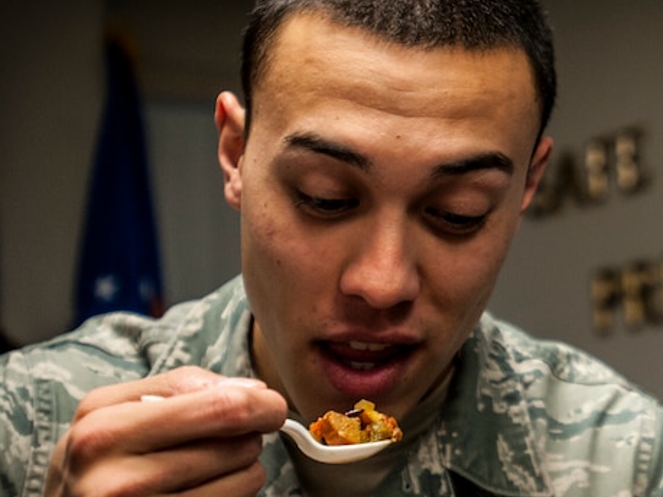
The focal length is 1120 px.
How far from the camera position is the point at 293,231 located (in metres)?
1.27

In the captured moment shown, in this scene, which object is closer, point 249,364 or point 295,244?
point 295,244

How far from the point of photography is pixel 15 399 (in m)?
1.48

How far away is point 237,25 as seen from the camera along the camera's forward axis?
5.27m

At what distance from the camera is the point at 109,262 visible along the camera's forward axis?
14.6ft

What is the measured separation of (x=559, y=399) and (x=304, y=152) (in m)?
0.64

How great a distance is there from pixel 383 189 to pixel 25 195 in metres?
3.56

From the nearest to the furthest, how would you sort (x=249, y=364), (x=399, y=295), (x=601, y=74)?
(x=399, y=295) → (x=249, y=364) → (x=601, y=74)

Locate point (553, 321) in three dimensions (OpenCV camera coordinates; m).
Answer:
(0.91, 0.30, 4.52)

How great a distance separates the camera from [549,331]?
455 centimetres

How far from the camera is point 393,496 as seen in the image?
1444mm

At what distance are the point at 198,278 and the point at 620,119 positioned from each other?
6.63ft

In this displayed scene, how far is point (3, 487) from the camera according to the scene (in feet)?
4.64

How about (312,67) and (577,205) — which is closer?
(312,67)

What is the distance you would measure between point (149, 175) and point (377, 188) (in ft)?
11.5

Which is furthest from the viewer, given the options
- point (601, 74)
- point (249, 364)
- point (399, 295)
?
point (601, 74)

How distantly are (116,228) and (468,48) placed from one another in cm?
333

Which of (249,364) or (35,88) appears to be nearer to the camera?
(249,364)

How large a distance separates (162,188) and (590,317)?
6.63 ft

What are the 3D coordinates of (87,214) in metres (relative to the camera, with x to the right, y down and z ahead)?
(-0.96, -0.13, 4.49)

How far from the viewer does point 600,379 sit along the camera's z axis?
1705 mm

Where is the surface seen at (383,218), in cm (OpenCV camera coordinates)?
(6, -3, 124)

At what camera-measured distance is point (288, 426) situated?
1089 millimetres
